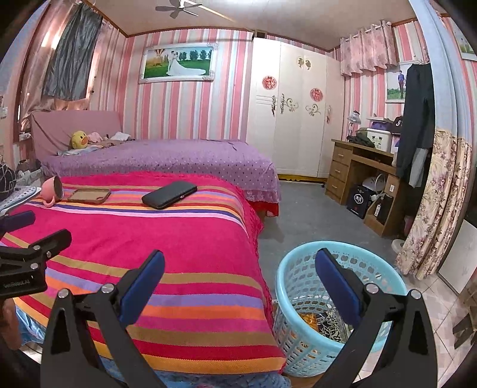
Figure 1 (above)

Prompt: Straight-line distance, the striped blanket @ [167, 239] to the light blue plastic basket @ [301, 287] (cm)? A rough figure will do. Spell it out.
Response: twenty-nine centimetres

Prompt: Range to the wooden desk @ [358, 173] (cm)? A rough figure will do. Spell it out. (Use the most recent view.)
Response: one hundred seventy-nine centimetres

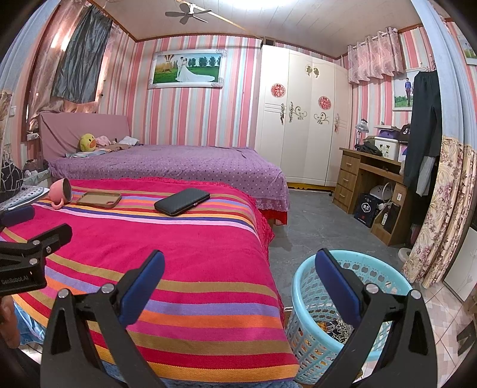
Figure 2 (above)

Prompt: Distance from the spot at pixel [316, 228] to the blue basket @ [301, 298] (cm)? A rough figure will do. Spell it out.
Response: one hundred forty-five centimetres

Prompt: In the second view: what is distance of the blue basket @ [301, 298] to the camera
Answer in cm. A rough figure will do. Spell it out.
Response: twenty-one centimetres

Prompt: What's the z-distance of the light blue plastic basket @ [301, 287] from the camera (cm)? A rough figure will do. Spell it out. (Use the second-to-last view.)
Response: thirty-four centimetres

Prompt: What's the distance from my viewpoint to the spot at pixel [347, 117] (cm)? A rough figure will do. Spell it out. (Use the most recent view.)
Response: two hundred thirty-nine centimetres

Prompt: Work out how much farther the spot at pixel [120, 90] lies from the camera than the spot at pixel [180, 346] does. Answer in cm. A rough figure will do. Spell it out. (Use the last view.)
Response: two hundred nineteen centimetres

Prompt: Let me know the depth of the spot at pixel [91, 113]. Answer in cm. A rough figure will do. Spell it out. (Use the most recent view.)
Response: one hundred sixty-seven centimetres

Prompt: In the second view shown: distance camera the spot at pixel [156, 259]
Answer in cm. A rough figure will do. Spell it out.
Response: ten centimetres

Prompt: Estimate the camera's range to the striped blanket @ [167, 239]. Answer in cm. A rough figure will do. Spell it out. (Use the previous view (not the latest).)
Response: thirty centimetres

